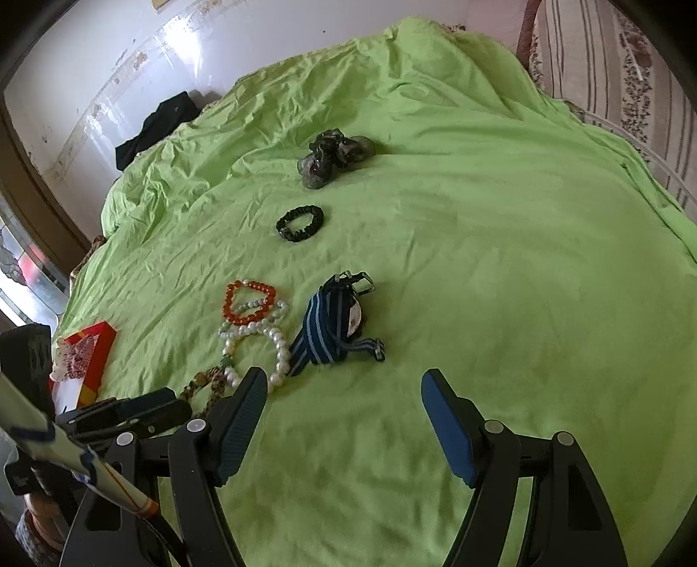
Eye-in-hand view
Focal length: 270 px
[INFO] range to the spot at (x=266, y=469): 138 mm
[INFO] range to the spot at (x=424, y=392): 105 mm
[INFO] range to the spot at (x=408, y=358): 154 mm
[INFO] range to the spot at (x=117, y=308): 357 mm
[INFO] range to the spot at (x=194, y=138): 421 mm
